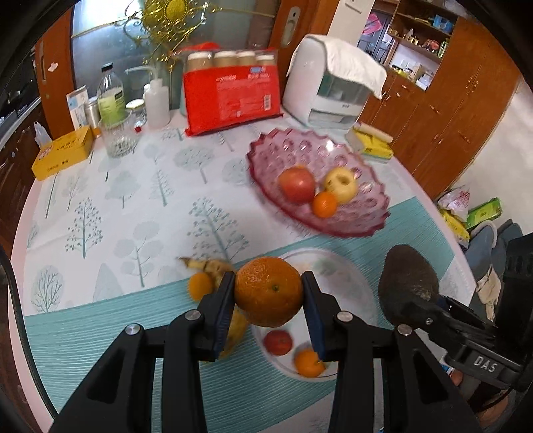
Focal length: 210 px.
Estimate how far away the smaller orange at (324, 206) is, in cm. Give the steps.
Actual size ~ 4.7 cm
Edge pixels: (324, 191), (324, 218)
Size in the image = 218 - 191 = 27 px
Depth = focal length * actual size / size in the image = 210 * 4.7 / 27 = 36.6 cm
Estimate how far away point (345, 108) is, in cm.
52.3
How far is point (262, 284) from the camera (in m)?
0.099
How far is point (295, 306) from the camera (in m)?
0.102
